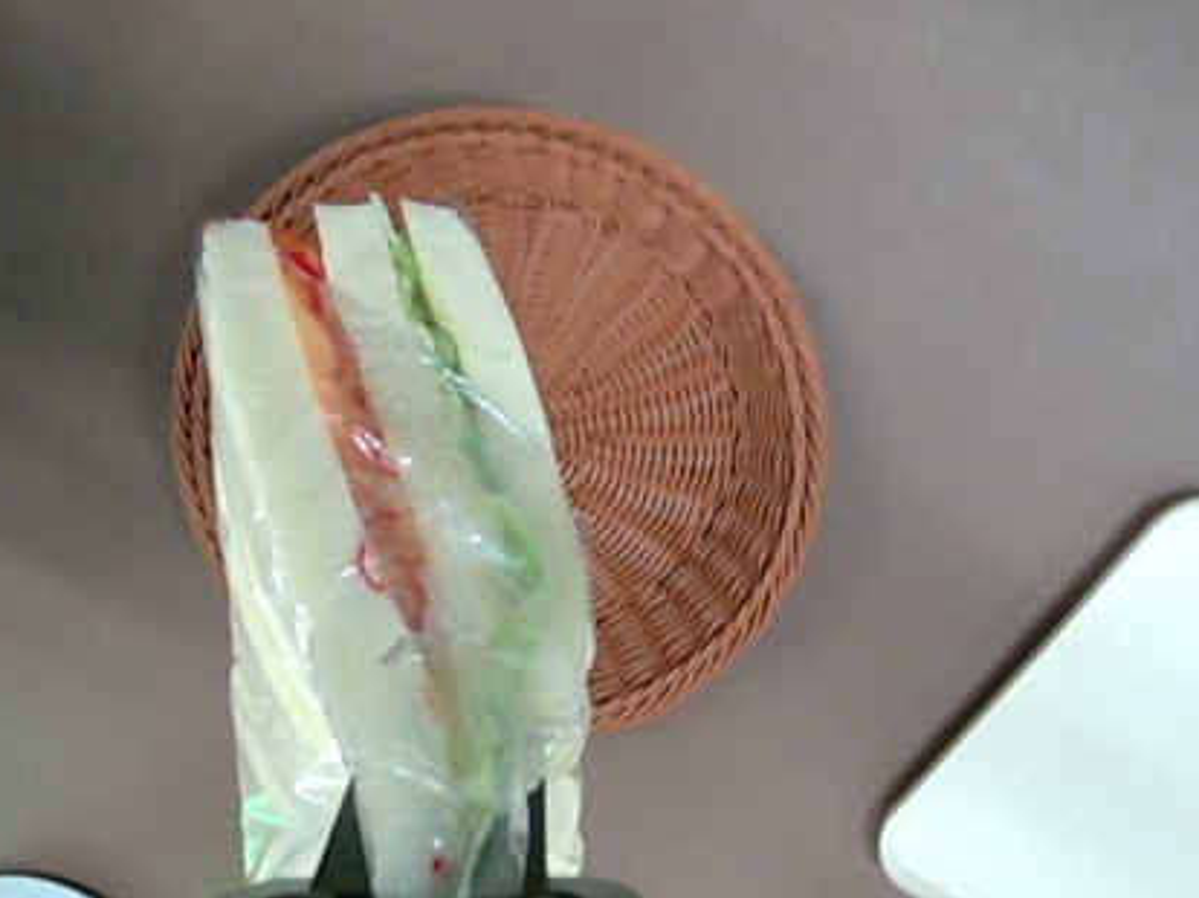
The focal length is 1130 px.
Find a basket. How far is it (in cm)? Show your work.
Pixel: (661, 322)
Endpoints: (427, 113), (770, 619)
Apparent size = √((770 - 427)² + (619 - 113)²) = 611 px
Real size ≈ 26.9 cm
Distance = focal length × real size / apparent size = 1130 × 26.9 / 611 = 49.7 cm
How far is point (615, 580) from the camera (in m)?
0.559
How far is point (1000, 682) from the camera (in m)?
0.580
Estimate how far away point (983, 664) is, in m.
0.577
